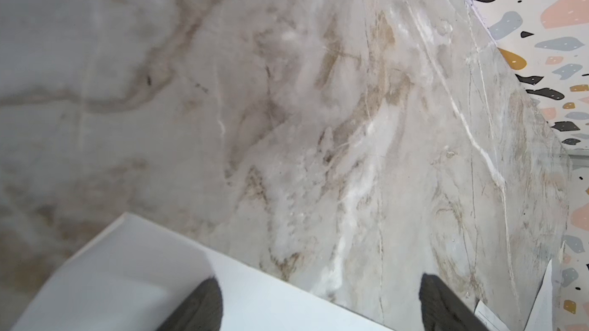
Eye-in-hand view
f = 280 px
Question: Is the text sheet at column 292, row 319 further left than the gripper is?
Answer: Yes.

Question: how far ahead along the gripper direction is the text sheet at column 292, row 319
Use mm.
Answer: About 13 mm.

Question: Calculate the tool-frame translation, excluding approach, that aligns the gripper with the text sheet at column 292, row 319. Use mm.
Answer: Left 10 mm, then down 32 mm.

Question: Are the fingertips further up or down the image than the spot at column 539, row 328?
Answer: Up.

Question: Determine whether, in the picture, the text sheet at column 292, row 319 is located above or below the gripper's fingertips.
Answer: Below.

